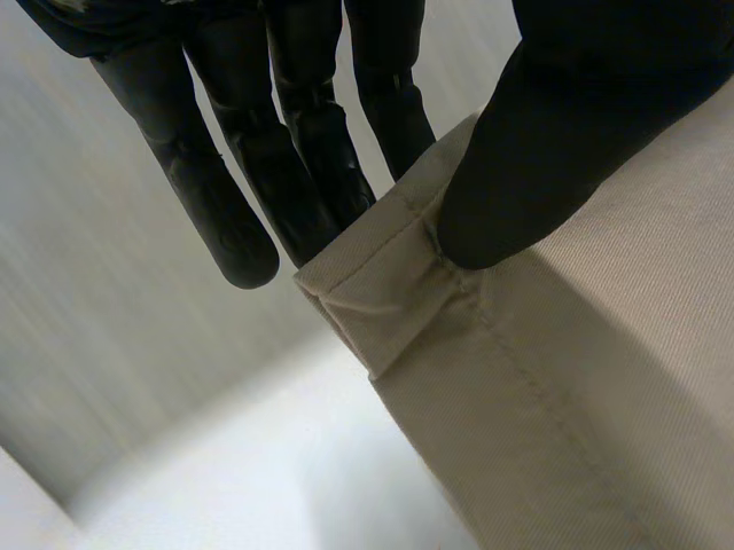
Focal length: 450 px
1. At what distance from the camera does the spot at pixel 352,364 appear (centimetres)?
51.5 cm
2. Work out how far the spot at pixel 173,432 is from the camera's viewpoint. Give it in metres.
0.555 m
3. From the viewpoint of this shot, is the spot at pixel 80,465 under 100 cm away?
yes
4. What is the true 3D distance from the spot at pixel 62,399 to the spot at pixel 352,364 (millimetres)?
337 mm
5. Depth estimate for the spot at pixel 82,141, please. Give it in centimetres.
48.3 cm
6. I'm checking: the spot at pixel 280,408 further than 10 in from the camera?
yes
